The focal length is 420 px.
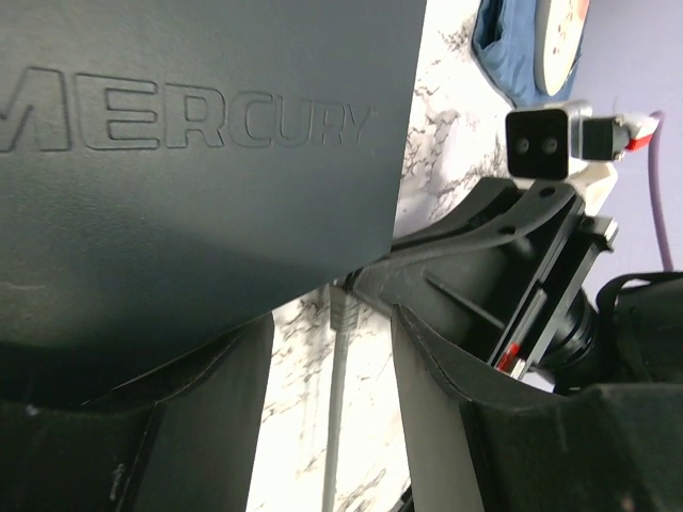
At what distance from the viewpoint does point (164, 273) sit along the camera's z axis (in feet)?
0.265

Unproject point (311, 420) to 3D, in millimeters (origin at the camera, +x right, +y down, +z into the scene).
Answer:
(-16, 79, 206)

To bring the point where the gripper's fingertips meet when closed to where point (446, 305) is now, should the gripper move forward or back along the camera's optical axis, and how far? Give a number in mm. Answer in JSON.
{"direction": "forward", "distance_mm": 38}

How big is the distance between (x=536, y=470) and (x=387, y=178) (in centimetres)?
11.8

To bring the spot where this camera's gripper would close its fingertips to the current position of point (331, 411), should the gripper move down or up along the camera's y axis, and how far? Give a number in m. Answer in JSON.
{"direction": "down", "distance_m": 0.057}

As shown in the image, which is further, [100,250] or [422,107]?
[422,107]

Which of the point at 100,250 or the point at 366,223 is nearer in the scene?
the point at 100,250

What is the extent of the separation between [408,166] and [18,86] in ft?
0.616

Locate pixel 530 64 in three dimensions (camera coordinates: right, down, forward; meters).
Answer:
(0.156, -0.165, 0.347)

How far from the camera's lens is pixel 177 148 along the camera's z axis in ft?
0.246

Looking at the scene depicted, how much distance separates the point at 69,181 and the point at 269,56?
0.047m

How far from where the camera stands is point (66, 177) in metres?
0.061

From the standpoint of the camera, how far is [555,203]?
0.191 metres

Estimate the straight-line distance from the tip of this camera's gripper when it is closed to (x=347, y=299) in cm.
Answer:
3.2

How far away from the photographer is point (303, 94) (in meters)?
0.099

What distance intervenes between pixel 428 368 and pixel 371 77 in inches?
3.32

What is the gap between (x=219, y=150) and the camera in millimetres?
83

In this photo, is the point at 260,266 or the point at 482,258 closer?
the point at 260,266

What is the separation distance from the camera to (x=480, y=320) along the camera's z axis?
19.5 centimetres

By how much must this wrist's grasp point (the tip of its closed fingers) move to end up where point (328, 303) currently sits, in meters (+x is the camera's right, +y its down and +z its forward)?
(-0.001, 0.000, 0.040)

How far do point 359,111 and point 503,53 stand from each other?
0.188 m

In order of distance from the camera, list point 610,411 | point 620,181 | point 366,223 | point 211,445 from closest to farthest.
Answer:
point 610,411 < point 211,445 < point 366,223 < point 620,181

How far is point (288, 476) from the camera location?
202mm

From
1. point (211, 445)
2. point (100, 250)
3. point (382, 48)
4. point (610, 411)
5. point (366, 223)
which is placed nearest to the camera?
point (610, 411)

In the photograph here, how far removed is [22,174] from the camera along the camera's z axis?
57mm

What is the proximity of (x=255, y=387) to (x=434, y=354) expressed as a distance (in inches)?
2.51

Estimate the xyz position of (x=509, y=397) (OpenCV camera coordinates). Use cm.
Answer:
(2.7, 2.2, 6.7)
